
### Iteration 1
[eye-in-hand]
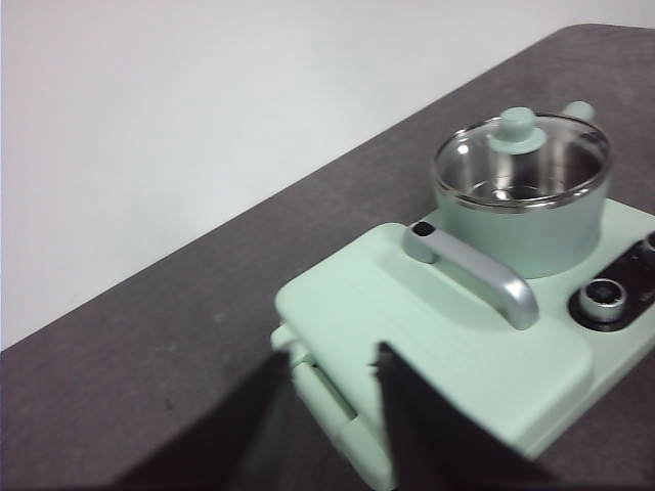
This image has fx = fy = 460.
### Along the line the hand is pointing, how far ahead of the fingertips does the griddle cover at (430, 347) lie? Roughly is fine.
212 mm

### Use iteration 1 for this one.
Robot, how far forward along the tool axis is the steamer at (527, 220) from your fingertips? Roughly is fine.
268 mm


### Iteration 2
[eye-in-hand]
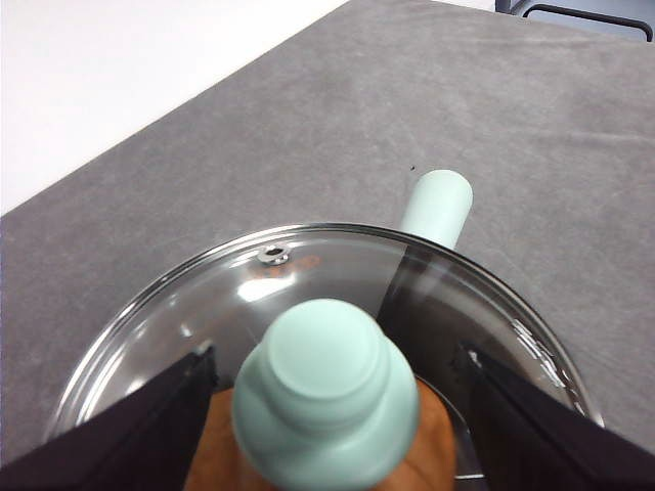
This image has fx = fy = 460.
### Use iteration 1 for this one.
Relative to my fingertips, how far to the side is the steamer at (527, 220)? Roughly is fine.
Right by 160 mm

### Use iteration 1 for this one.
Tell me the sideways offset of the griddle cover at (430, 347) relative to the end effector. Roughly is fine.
Right by 74 mm

